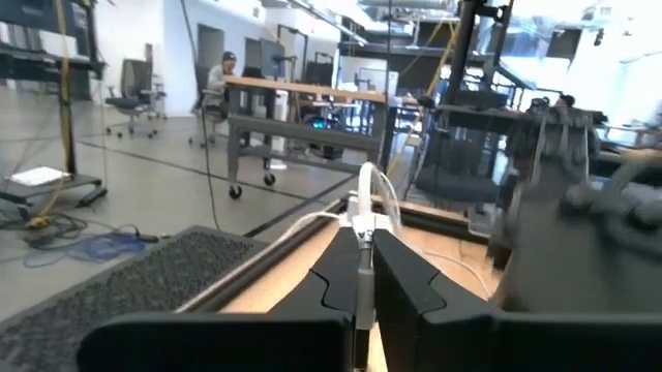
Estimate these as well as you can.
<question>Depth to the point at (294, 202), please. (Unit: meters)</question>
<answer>Around 3.04 m</answer>
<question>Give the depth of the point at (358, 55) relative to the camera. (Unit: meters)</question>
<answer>Around 4.57 m</answer>
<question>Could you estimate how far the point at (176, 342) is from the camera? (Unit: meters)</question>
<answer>Around 0.03 m</answer>
